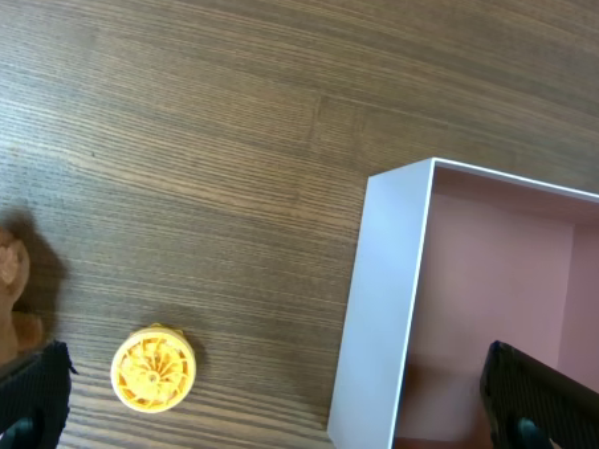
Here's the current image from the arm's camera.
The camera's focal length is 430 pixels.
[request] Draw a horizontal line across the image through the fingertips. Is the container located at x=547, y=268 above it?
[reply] Yep.
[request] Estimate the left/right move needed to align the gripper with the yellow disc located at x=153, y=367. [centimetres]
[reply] 7.8 centimetres left, approximately.
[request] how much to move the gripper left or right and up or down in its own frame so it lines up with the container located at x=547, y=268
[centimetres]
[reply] It's 22.1 centimetres right and 12.4 centimetres down in the gripper's frame.
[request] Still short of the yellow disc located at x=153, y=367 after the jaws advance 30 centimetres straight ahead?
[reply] nope
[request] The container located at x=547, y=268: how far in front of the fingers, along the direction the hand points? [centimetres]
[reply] 22.5 centimetres from the fingertips.
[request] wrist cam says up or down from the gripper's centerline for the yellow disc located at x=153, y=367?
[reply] Camera frame says down.
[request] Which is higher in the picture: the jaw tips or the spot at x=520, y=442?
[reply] In the picture, the jaw tips appear higher than the spot at x=520, y=442.
